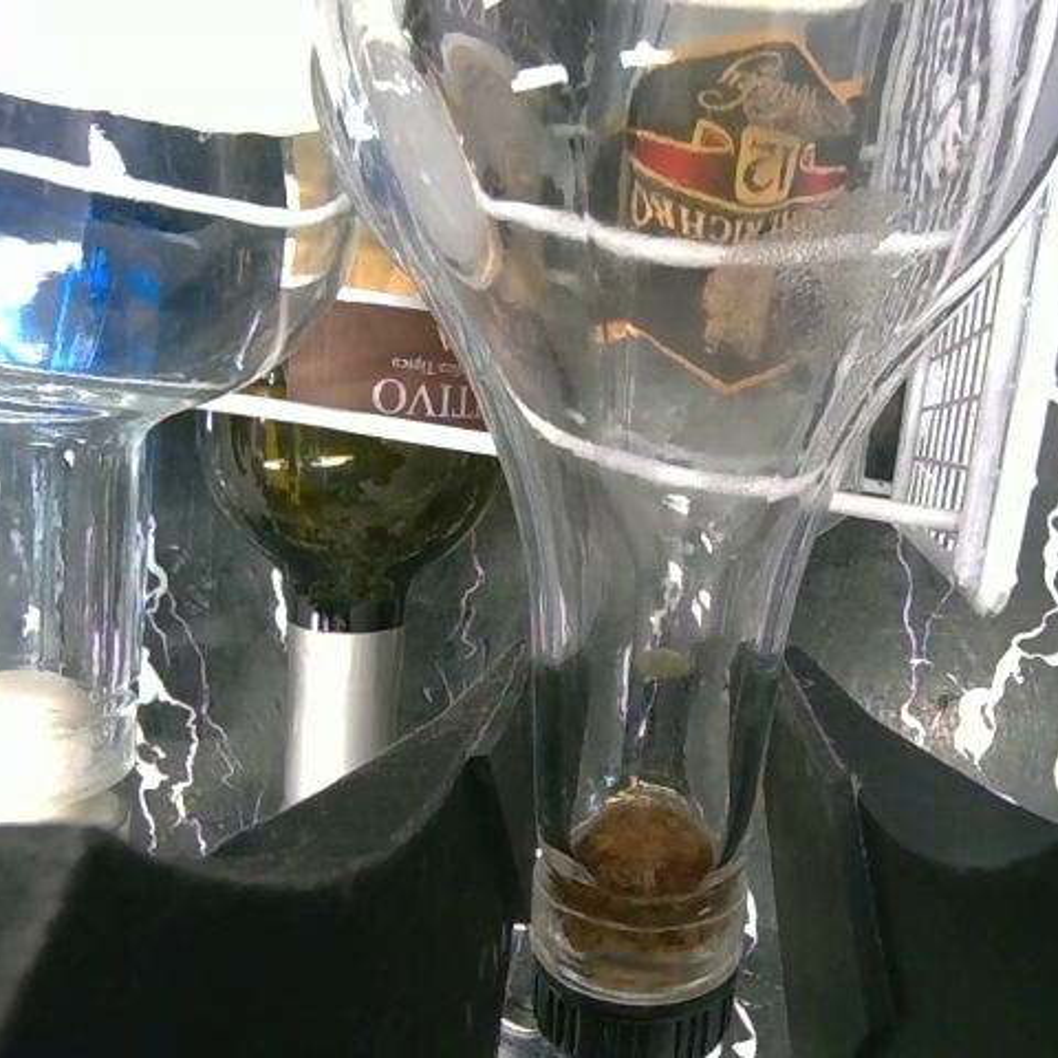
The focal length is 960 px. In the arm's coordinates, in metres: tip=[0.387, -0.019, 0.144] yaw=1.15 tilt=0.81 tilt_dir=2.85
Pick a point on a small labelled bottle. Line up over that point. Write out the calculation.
Small labelled bottle: pixel (355, 505)
Where the gripper would land: (659, 661)
Gap right in the image ≈ -0.081 m
Gap up in the image ≈ 0.023 m
Image right, in the arm's axes = (cos(yaw), sin(yaw)) = (cos(1.15), sin(1.15)) = (0.408, 0.913)
Image up, in the arm's axes = (-sin(yaw), cos(yaw)) = (-0.913, 0.408)
Move = gap right × image right + gap up × image up = -0.081 × (0.408, 0.913) + 0.023 × (-0.913, 0.408) = (-0.054, -0.065) m
New position = tip + move = (0.387, -0.019) + (-0.054, -0.065) = (0.333, -0.084) m
Length of the move = √((-0.054)² + (-0.065)²) = 0.085 m
Lined up before the move (within 0.02 m)? 0.085 ≥ 0.02, so no
